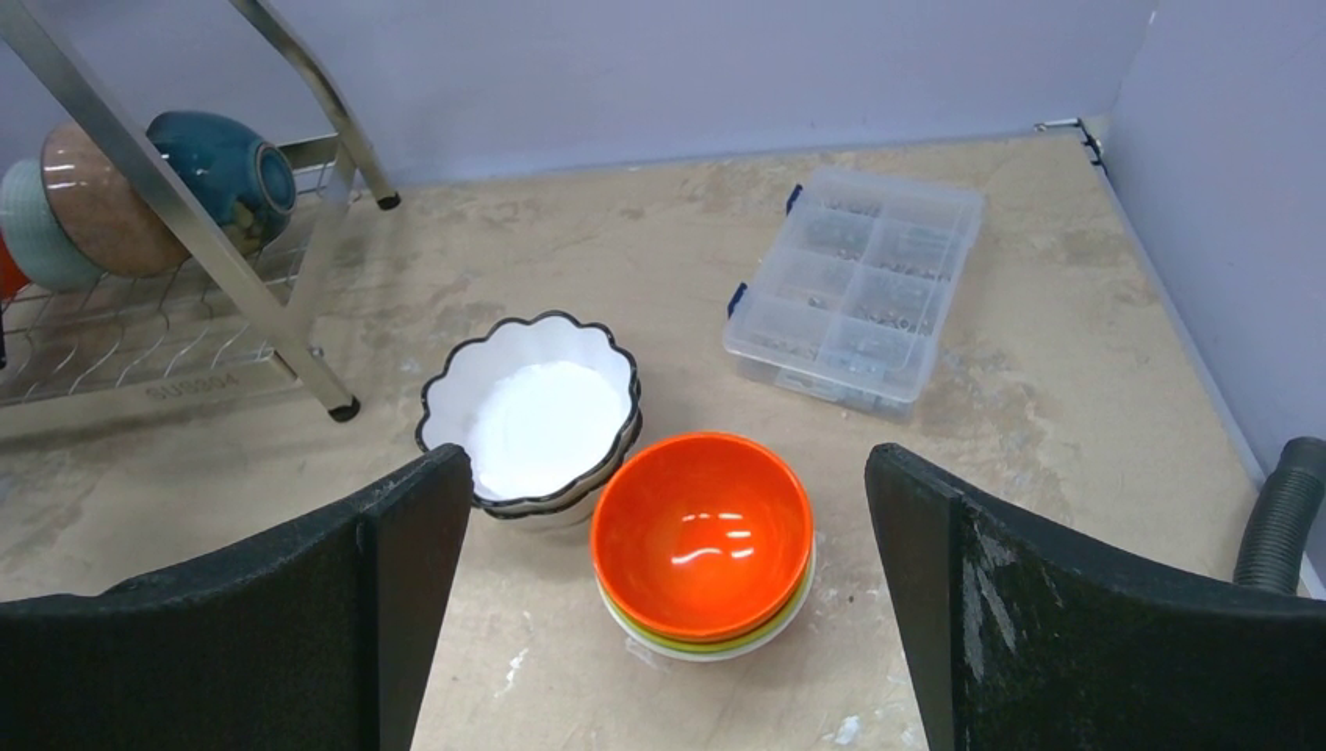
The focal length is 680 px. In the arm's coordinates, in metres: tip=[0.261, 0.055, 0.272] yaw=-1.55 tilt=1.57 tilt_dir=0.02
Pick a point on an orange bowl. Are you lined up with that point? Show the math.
Orange bowl: at (702, 531)
Going straight down, the gripper lands at: (748, 726)
Offset right in the picture: about -0.015 m
Offset up in the picture: about 0.090 m
Picture right, in the arm's axes = (cos(yaw), sin(yaw)) = (cos(-1.55), sin(-1.55)) = (0.021, -1.000)
Picture up, in the arm's axes = (-sin(yaw), cos(yaw)) = (1.000, 0.021)
Move = offset right * picture right + offset up * picture up = -0.015 * (0.021, -1.000) + 0.090 * (1.000, 0.021) = (0.090, 0.017) m
Goal = tip + move = (0.261, 0.055) + (0.090, 0.017) = (0.351, 0.072) m
Distance to move = sqrt(0.090^2 + 0.017^2) = 0.092 m
Lined up (within 0.02 m)? 0.092 >= 0.02, so no
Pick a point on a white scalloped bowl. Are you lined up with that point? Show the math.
White scalloped bowl: at (532, 399)
Going straight down, the gripper lands at: (748, 726)
Offset right in the picture: about -0.132 m
Offset up in the picture: about 0.203 m
Picture right, in the arm's axes = (cos(yaw), sin(yaw)) = (cos(-1.55), sin(-1.55)) = (0.021, -1.000)
Picture up, in the arm's axes = (-sin(yaw), cos(yaw)) = (1.000, 0.021)
Move = offset right * picture right + offset up * picture up = -0.132 * (0.021, -1.000) + 0.203 * (1.000, 0.021) = (0.200, 0.136) m
Goal = tip + move = (0.261, 0.055) + (0.200, 0.136) = (0.461, 0.191) m
Distance to move = sqrt(0.200^2 + 0.136^2) = 0.242 m
Lined up (within 0.02 m)? 0.242 >= 0.02, so no
